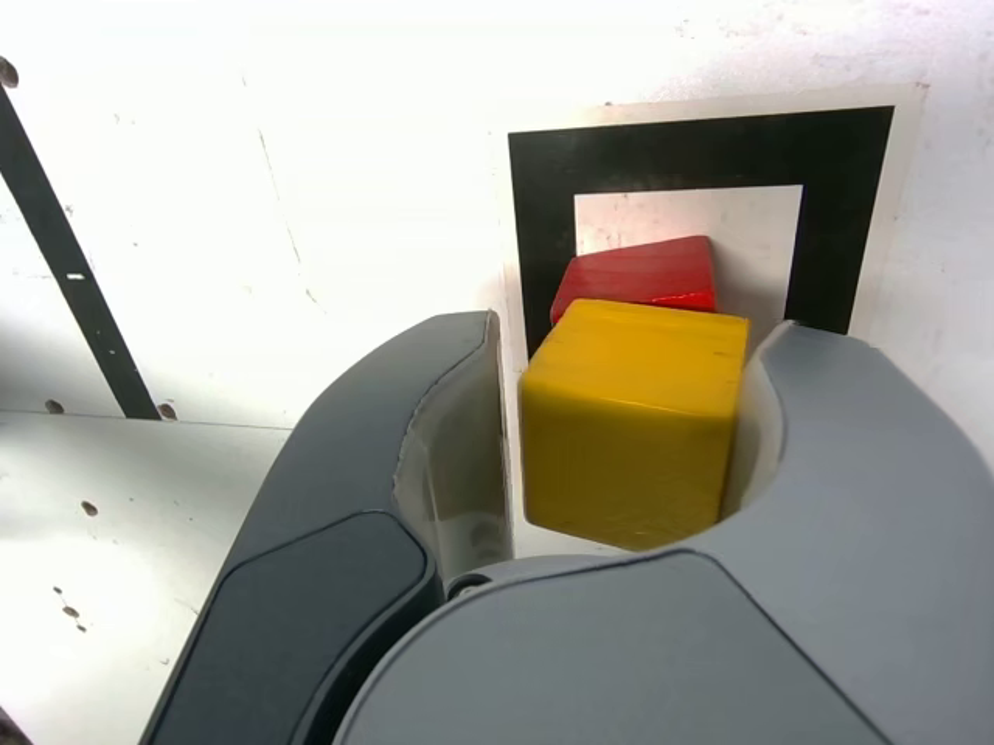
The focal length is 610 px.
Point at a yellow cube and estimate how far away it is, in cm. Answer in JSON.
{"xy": [629, 418], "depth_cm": 11.0}
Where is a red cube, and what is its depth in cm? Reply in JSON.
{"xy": [636, 275], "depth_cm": 16.1}
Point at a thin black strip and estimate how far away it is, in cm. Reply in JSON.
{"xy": [55, 247], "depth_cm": 23.2}
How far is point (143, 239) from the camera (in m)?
0.22
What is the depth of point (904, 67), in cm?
14.3
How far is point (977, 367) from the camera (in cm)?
17.4
